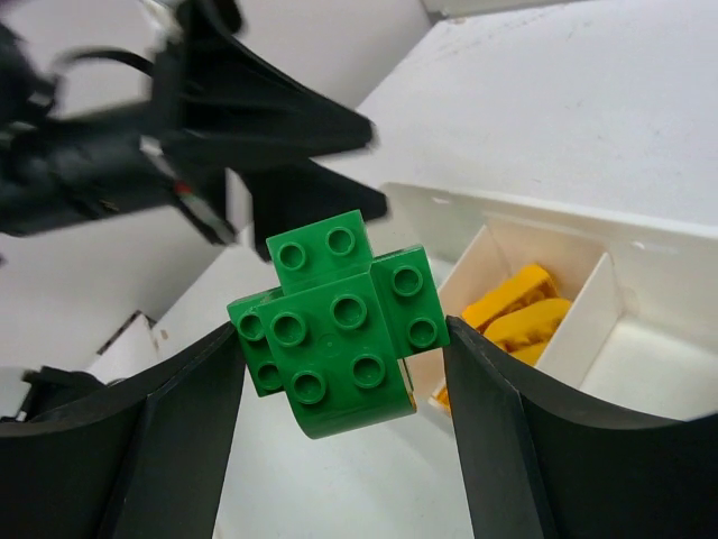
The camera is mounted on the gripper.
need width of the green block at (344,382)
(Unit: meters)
0.031 m
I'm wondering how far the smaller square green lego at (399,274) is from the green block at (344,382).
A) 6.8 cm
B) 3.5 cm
B
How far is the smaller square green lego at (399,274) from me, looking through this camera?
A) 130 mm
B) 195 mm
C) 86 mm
A
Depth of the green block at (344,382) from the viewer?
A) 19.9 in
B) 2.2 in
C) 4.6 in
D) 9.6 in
C
